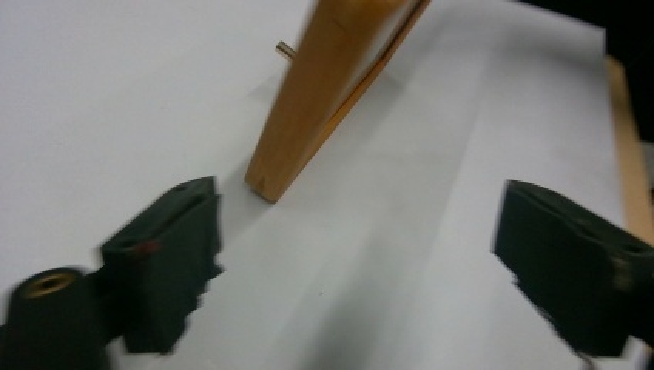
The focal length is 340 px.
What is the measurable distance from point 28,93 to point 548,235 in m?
0.279

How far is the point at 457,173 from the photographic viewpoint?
0.703 ft

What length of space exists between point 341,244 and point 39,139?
0.178m

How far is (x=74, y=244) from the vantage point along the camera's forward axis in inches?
5.94

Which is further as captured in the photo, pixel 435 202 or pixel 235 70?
pixel 235 70

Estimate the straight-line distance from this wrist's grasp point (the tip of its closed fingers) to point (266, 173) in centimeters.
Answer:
6.2

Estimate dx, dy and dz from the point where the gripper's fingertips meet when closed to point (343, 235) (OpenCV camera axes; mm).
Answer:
(-1, 18, 60)

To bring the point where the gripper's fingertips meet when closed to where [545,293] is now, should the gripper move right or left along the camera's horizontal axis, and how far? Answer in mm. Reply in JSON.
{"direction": "right", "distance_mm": 40}

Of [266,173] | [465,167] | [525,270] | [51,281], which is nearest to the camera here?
[51,281]

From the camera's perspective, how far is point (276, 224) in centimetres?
17.2

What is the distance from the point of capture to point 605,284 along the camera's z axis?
60 millimetres

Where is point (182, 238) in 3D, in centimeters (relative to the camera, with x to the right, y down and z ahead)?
(-3.0, 1.1, 7.0)

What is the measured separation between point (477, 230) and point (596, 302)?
13.0 cm

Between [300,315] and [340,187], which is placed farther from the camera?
[340,187]

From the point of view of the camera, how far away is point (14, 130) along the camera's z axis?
7.38 inches

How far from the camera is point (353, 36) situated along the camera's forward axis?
98mm

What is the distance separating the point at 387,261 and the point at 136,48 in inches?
9.48

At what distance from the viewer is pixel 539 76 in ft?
1.020

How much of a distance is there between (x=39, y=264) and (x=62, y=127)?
0.090m

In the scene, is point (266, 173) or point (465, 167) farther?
point (465, 167)

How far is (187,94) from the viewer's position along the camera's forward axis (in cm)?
22.6

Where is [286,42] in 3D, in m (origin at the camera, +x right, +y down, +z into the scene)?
(-0.035, -0.122, 0.285)

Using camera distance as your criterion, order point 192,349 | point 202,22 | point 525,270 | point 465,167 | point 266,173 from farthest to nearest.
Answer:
point 202,22 > point 465,167 > point 266,173 > point 192,349 > point 525,270

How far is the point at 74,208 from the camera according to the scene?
162mm

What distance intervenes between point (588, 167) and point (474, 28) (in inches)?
7.87

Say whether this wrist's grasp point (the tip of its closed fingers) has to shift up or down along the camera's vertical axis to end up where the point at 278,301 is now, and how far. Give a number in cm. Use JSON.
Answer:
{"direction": "down", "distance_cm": 4.4}

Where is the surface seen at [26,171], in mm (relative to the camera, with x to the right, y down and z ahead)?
(-155, -7, 171)
